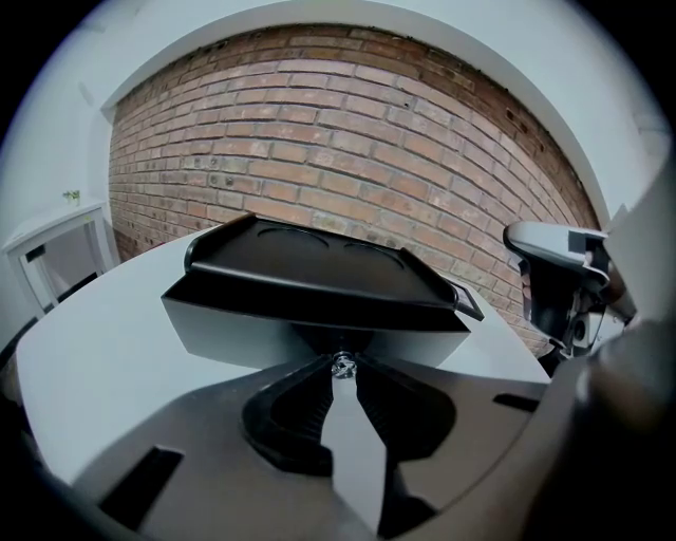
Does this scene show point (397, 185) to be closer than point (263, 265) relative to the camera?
No

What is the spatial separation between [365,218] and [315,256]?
1.111ft

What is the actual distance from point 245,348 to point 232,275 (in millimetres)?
60

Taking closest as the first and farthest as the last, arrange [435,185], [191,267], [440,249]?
[191,267] → [435,185] → [440,249]

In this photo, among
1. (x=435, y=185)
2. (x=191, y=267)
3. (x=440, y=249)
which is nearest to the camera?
(x=191, y=267)

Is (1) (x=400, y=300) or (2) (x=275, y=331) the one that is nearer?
(2) (x=275, y=331)

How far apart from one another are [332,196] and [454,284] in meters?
0.432

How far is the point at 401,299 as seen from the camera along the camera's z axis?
132mm

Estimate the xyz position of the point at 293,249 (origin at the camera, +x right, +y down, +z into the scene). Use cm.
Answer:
(-4.7, -2.2, 15.3)

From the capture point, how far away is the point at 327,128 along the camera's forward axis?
0.346 m

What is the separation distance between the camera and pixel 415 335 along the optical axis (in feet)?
0.378

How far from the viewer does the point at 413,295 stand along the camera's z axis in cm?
14.0

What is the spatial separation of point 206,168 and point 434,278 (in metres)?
0.732

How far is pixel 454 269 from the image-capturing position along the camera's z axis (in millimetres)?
481

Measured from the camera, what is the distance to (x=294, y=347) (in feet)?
0.363

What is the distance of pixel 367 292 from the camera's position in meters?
0.129

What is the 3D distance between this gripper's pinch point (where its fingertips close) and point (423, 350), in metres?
0.069

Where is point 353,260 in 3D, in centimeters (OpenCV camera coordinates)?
(1.4, -1.2, 16.9)

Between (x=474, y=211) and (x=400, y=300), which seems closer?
(x=400, y=300)

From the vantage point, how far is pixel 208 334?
0.338 ft

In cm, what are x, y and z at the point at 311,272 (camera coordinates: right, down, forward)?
(-2.5, 0.0, 13.2)

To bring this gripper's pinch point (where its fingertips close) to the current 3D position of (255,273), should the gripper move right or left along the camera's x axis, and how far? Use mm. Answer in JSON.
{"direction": "left", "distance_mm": 74}

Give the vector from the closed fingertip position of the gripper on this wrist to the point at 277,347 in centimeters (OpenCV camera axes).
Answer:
(-5.6, 0.4, 0.0)

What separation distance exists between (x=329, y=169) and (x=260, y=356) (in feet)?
1.488

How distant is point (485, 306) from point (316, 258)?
0.490 m

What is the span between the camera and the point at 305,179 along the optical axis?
1.351 feet
